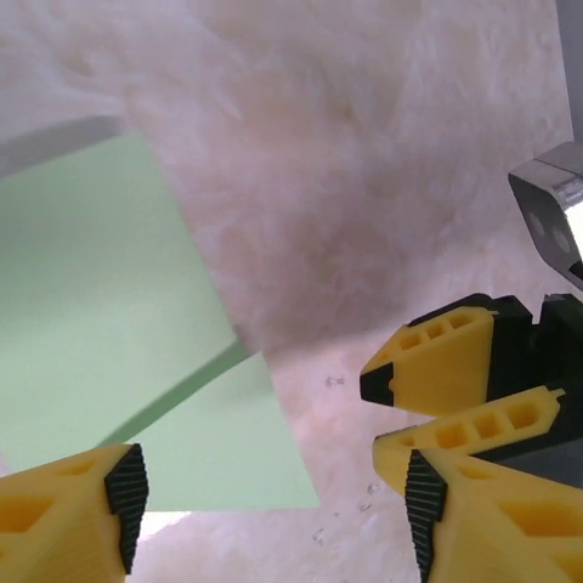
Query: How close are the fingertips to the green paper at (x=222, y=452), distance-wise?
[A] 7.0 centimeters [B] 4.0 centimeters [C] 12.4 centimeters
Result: [C] 12.4 centimeters
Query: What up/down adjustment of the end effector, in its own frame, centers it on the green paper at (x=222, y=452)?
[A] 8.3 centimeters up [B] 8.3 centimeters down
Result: [B] 8.3 centimeters down
